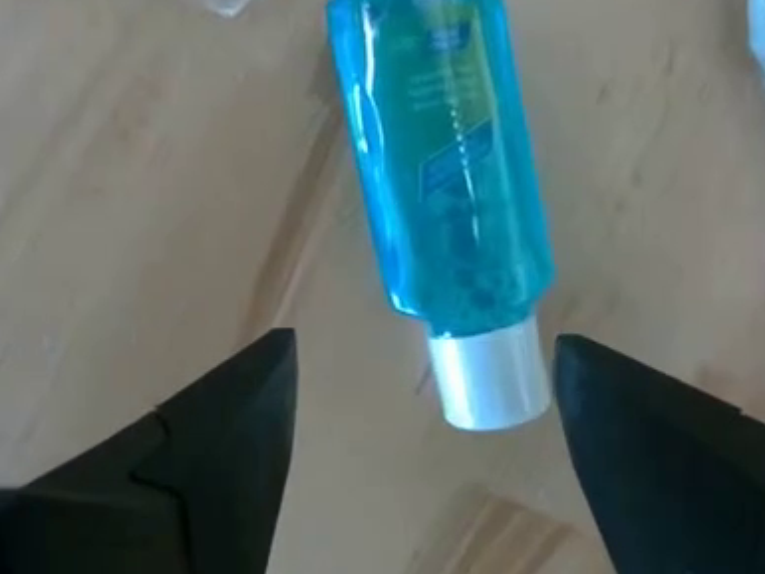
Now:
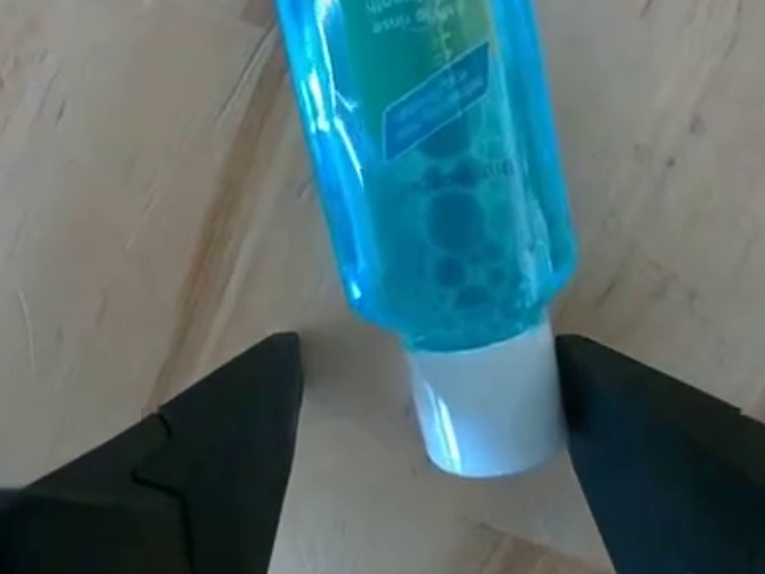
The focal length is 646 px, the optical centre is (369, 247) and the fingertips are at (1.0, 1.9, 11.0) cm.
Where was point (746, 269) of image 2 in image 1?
[676, 289]
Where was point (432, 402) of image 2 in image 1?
[447, 374]
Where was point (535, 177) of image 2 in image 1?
[524, 213]
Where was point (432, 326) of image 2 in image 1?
[452, 318]
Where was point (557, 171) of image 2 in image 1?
[540, 209]
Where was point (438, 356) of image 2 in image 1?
[455, 340]
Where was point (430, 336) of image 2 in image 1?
[450, 325]
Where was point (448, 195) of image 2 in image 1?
[463, 224]
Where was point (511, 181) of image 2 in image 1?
[508, 215]
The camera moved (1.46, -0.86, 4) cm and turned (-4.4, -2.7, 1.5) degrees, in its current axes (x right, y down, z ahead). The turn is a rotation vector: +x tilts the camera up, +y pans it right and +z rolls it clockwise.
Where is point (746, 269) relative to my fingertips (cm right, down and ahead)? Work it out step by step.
Same point in image 1: (676, 289)
Lens distortion: small
Corrected for the turn = (676, 289) rotated by (4.4, 2.7, -1.5) degrees = (714, 231)
Parallax in y = 231 - 269 = -38 px
Pixels from centre = 231 - 247 = -16 px
Depth = (focal length · move down - pixels from centre · move ahead) / parallax = (646 · (-0.86) - (-16) · 4) / (-38) = (-555.56 - (-64)) / (-38) = -491.56 / (-38) = 12.9 cm
Right of the camera = (x - centre x) · depth / focal length = (746 - 369) · 12.9 / 646 = 7.5 cm
Down from the camera = (y - centre y) · depth / focal length = (269 - 247) · 12.9 / 646 = 0.4 cm
Offset = (right, down, depth) - fingertips = (7.5, 0.4, 12.9) - (1.0, 1.9, 11.0) = (6.5, -1.5, 1.9) cm
Between the fingers? no
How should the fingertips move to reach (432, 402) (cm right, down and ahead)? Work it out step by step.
Same point in image 1: (447, 374)
Lens distortion: small
Corrected for the turn = (447, 374) rotated by (4.4, 2.7, -1.5) degrees = (480, 321)
Parallax in y = 321 - 402 = -81 px
Pixels from centre = 321 - 247 = 74 px
Depth = (focal length · move down - pixels from centre · move ahead) / parallax = (646 · (-0.86) - 74 · 4) / (-81) = (-555.56 - 296) / (-81) = -851.56 / (-81) = 10.5 cm
Right of the camera = (x - centre x) · depth / focal length = (432 - 369) · 10.5 / 646 = 1.0 cm
Down from the camera = (y - centre y) · depth / focal length = (402 - 247) · 10.5 / 646 = 2.5 cm
Offset = (right, down, depth) - fingertips = (1.0, 2.5, 10.5) - (1.0, 1.9, 11.0) = (0.0, 0.6, -0.5) cm
Between the fingers? yes
